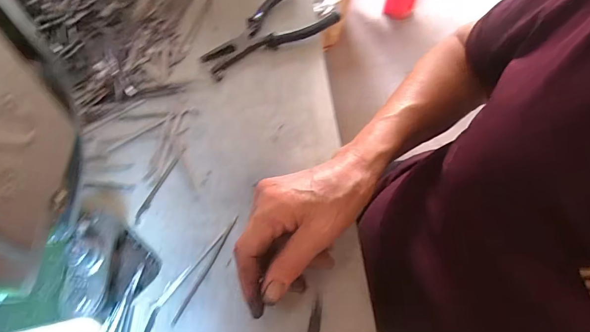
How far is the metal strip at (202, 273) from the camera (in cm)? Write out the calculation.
Endpoints: (237, 216), (172, 326)
Actual size ~ 10.8 cm
Size in pixels = sqrt((237 - 172)**2 + (326 - 216)**2) = 128 px
Focal length ~ 360 px
Distance = focal length * actual size / size in pixels = 360 * 10.8 / 128 = 30.4 cm
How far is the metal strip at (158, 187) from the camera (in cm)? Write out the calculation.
Endpoints: (180, 152), (134, 223)
Actual size ~ 8.2 cm
Size in pixels = sqrt((180 - 134)**2 + (223 - 152)**2) = 85 px
Distance = focal length * actual size / size in pixels = 360 * 8.2 / 85 = 34.7 cm
